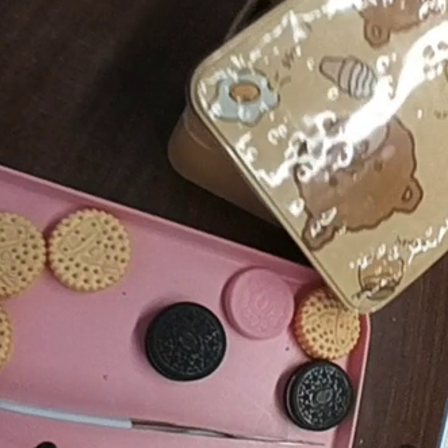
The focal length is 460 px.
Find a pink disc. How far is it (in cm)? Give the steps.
Position in the image: (260, 302)
Edge pixels: (259, 268), (259, 339)
Size in the image = 339 − 268 = 71 px
Physical size ≈ 4.4 cm
Depth = focal length × physical size / size in the image = 460 × 4.4 / 71 = 28.5 cm
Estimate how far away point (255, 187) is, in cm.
24.1
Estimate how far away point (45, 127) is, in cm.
27.0
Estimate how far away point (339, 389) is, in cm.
27.4
